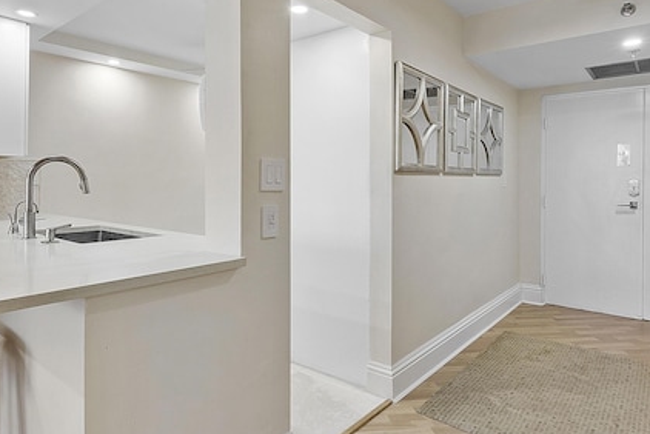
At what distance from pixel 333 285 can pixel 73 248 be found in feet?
5.14

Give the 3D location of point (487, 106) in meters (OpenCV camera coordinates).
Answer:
(1.36, -0.93, 3.70)

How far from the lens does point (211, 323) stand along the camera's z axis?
1.54 metres

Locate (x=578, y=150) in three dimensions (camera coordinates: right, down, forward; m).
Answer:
(2.36, -0.64, 4.17)

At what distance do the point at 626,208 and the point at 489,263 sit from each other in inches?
54.3

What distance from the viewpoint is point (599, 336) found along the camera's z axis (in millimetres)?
3563

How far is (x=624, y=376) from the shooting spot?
9.25ft

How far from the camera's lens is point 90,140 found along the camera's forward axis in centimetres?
370

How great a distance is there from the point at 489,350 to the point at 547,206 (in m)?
1.83

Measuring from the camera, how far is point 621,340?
3464 mm

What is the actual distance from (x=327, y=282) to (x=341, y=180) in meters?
0.66

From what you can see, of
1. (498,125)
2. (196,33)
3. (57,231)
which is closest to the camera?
(57,231)

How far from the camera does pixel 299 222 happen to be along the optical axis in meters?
3.05

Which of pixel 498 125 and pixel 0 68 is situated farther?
pixel 498 125

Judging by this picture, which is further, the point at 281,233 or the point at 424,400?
the point at 424,400

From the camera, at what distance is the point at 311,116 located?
9.55 ft

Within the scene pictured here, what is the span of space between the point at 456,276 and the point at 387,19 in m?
1.84

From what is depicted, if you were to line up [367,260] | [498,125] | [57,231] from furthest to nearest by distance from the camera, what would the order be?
[498,125]
[367,260]
[57,231]

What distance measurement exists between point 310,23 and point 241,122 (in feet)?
4.44

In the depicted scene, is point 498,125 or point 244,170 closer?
point 244,170

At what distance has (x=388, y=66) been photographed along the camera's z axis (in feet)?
7.94

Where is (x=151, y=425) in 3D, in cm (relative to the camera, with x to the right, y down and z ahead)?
(-52, 62, 138)

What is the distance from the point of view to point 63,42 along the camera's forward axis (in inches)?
129
